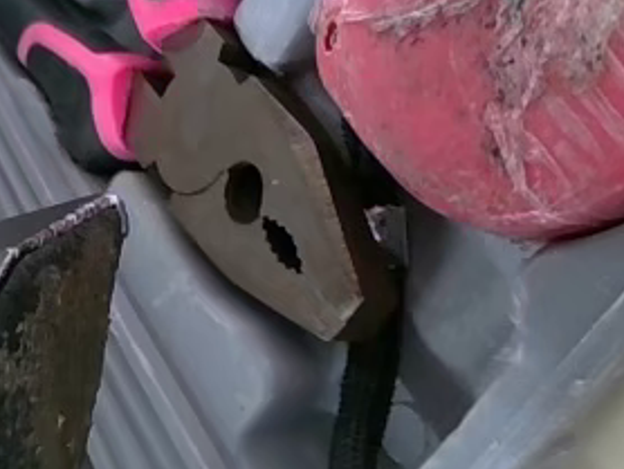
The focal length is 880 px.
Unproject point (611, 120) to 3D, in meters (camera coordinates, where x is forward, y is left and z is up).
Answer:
(0.083, -0.029, 0.011)

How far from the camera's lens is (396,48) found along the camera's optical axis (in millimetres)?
101

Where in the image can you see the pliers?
(185,59)

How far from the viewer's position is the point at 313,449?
0.125m

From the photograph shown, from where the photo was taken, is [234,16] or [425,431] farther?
[234,16]

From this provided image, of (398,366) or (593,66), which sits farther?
(398,366)

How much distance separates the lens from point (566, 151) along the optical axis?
0.085 metres

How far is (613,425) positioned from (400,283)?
0.033 meters

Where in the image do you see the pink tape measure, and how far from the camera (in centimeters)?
(569,12), 8.7 centimeters

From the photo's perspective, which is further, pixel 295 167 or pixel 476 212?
pixel 295 167

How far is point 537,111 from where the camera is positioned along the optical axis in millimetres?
89

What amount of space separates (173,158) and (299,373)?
0.133 feet

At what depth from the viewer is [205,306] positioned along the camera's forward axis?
12.9 centimetres

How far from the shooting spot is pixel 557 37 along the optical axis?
8.8cm

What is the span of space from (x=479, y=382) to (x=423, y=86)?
0.040 metres

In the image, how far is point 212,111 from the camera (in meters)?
0.133

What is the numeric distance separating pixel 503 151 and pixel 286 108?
0.042 m

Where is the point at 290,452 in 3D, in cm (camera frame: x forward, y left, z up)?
(12.3, 0.3, -3.0)

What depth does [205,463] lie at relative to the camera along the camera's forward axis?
12.0cm
